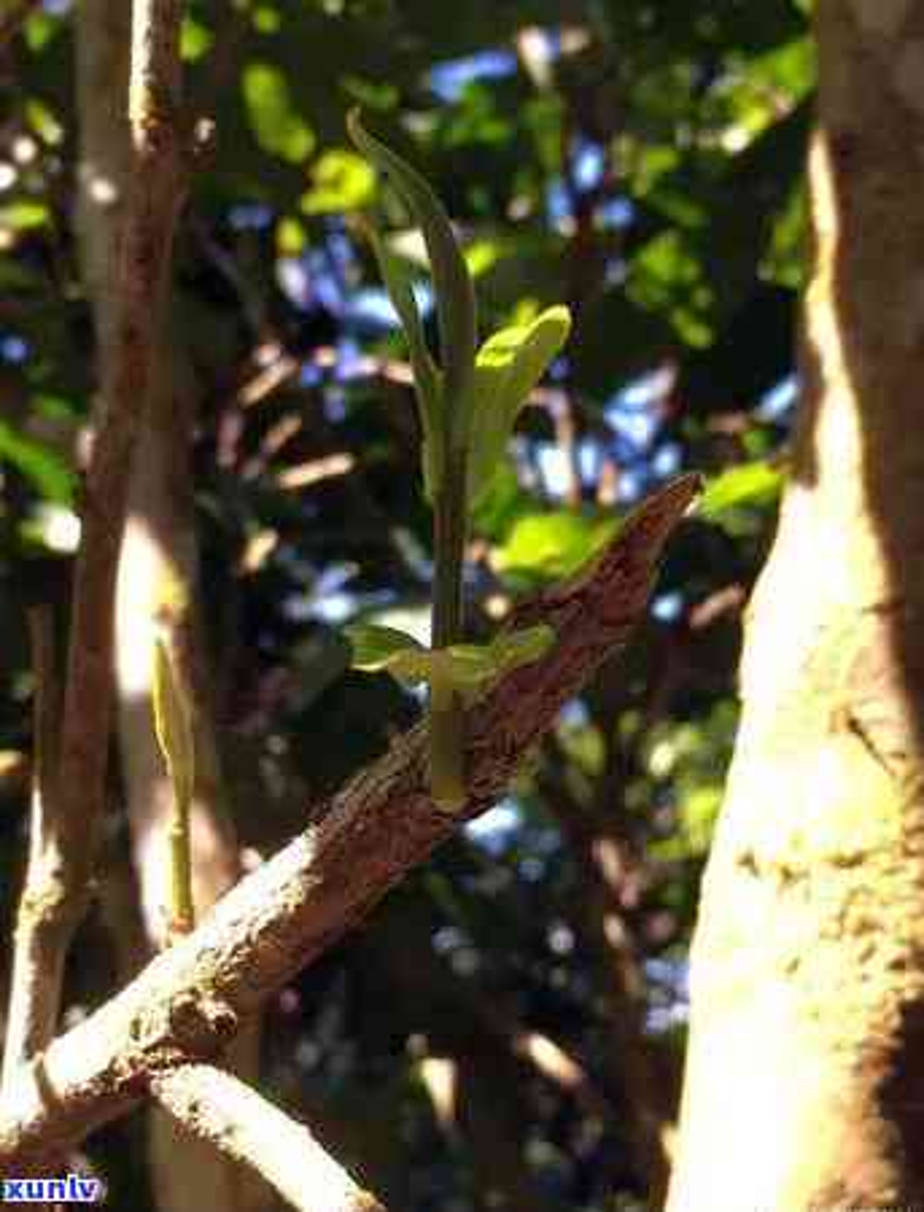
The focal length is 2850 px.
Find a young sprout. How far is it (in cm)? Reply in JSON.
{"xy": [451, 467], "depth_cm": 45.1}
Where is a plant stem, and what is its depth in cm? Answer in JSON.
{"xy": [448, 631], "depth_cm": 44.7}
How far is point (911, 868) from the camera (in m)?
0.61
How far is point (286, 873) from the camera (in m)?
0.47
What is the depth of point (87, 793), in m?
0.61
